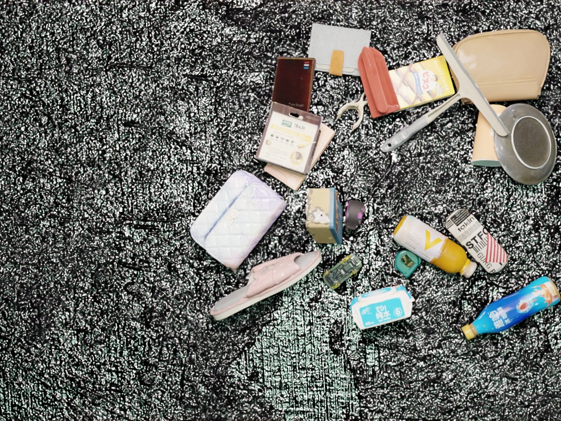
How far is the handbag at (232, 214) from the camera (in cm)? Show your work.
Edges: (265, 183), (208, 253)
Actual span: about 19.5 cm
Span in pixels = sqrt((265 - 208)^2 + (253 - 183)^2) = 90 px
Focal length: about 540 px
Depth = focal length * actual span / span in pixels = 540 * 19.5 / 90 = 117.0 cm
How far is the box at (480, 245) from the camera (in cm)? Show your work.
Edges: (452, 213), (503, 268)
Actual span: about 16.4 cm
Span in pixels = sqrt((503 - 452)^2 + (268 - 213)^2) = 75 px
Depth = focal length * actual span / span in pixels = 540 * 16.4 / 75 = 118.1 cm
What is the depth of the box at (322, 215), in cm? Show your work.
Edges: (324, 188), (324, 243)
Actual span: about 11.5 cm
Span in pixels = 243 - 188 = 55 px
Depth = focal length * actual span / span in pixels = 540 * 11.5 / 55 = 112.9 cm
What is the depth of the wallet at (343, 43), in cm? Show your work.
Edges: (310, 37), (369, 45)
Actual span: about 13.0 cm
Span in pixels = sqrt((369 - 310)^2 + (45 - 37)^2) = 60 px
Depth = focal length * actual span / span in pixels = 540 * 13.0 / 60 = 117.0 cm
